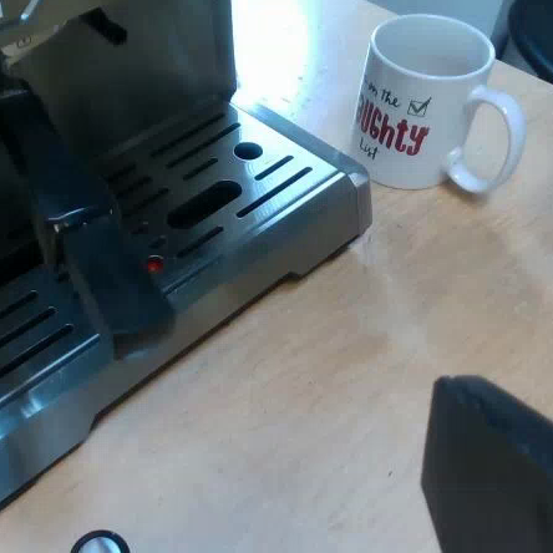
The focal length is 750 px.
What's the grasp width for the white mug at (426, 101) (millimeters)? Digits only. 105
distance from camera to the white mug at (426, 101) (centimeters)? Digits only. 48.8
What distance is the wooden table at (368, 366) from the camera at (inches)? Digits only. 17.4
